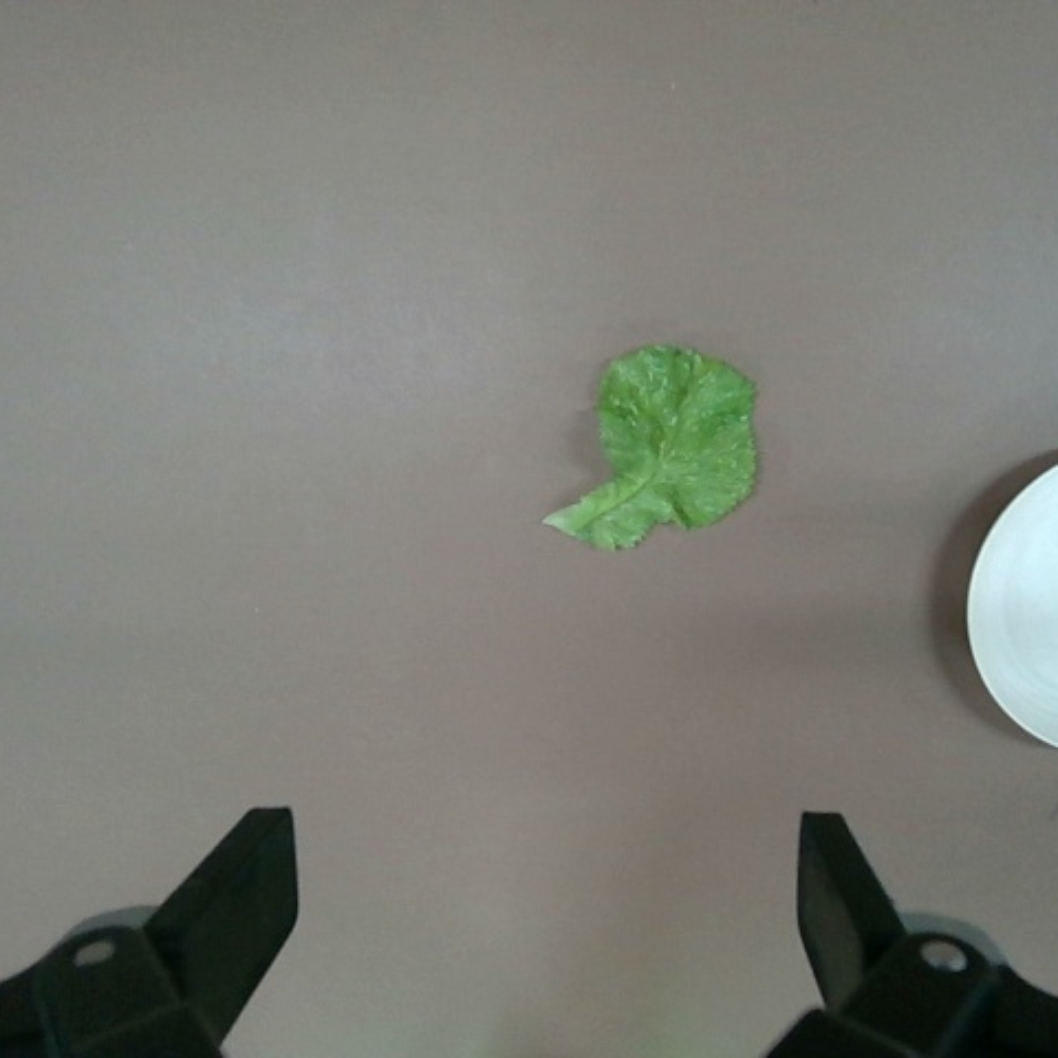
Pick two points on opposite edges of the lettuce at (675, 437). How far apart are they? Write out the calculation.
Actual span ~ 14.2 cm
Opposite edges: (632, 545), (708, 357)
Apparent span = sqrt((708 - 632)**2 + (545 - 357)**2) = 203 px
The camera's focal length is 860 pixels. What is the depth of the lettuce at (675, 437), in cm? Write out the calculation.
Depth = focal length * actual span / apparent span = 860 * 14.2 / 203 = 60.2 cm
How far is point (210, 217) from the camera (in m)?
0.59
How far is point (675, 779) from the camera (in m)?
0.65
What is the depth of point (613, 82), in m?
0.57
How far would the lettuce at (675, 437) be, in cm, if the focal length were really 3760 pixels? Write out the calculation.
Depth = focal length * actual span / apparent span = 3760 * 14.2 / 203 = 263.0 cm
